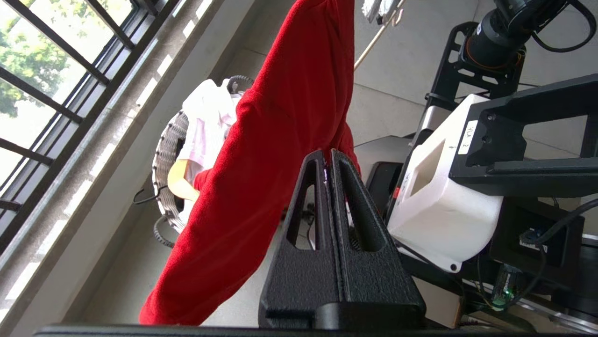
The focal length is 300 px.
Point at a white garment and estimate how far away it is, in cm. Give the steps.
Pixel: (210, 104)
Opposite edges: (185, 159), (226, 79)
Span in pixels = √((226 − 185)² + (159 − 79)²) = 90 px
Real span ≈ 22.8 cm
Distance = focal length × real span ÷ span in pixels = 300 × 22.8 ÷ 90 = 76.0 cm
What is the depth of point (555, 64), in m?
1.11
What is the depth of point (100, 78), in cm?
81.4
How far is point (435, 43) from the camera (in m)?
1.18
